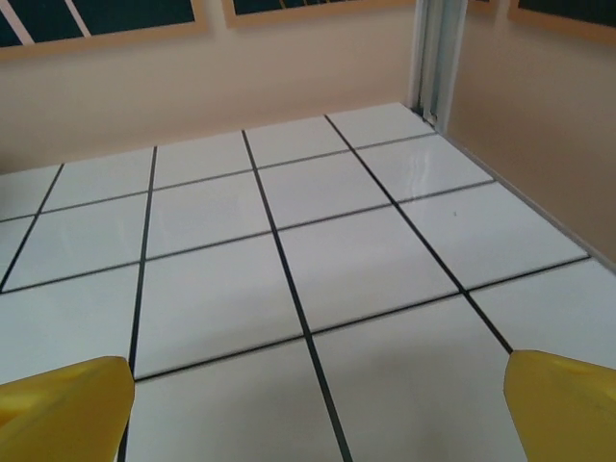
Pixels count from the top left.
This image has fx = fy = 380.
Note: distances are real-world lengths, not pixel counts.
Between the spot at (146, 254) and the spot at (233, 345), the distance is 114 millimetres.
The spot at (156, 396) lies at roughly 197 millimetres from the camera.
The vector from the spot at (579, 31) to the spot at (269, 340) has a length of 328 millimetres.
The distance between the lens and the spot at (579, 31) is 293 millimetres.
